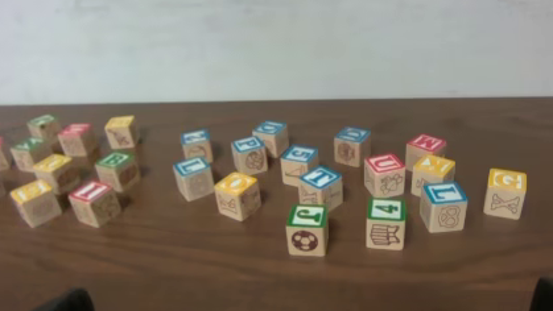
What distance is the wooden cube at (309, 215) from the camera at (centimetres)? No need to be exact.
35 cm
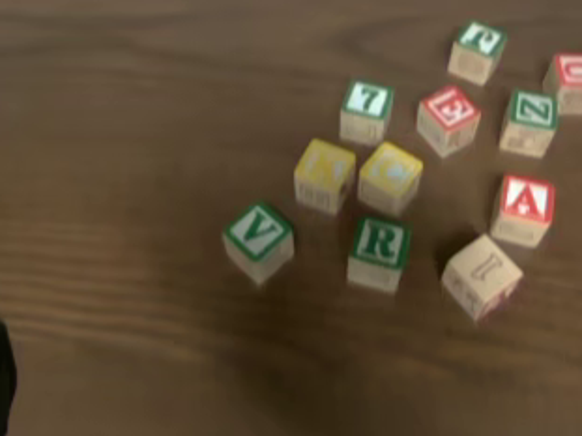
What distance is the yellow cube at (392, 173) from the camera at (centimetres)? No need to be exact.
37 cm
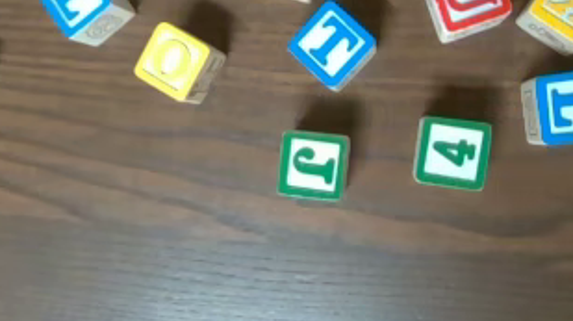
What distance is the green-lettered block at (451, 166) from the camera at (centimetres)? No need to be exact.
27 cm
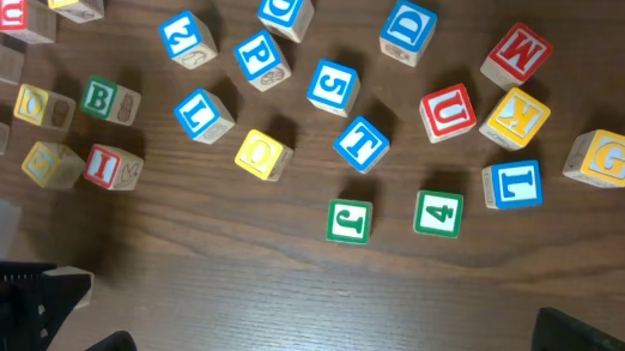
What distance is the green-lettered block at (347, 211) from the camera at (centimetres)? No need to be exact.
28 cm
